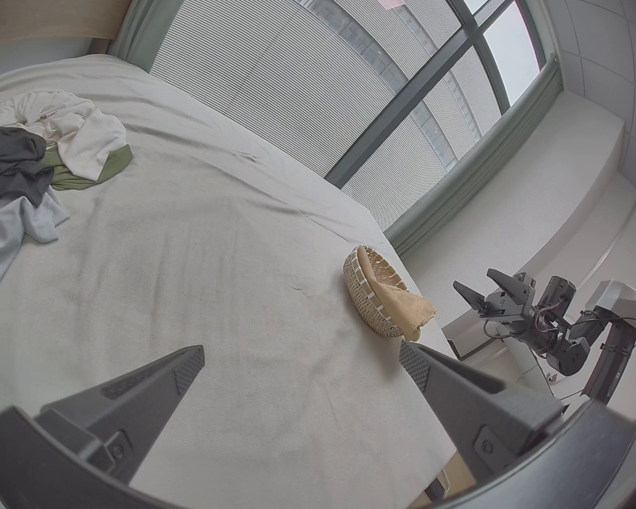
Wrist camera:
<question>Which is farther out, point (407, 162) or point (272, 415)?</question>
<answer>point (407, 162)</answer>
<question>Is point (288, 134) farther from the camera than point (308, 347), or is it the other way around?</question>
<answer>point (288, 134)</answer>
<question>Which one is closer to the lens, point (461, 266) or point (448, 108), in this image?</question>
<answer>point (448, 108)</answer>
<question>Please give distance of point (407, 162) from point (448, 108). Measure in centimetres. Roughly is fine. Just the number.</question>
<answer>51</answer>
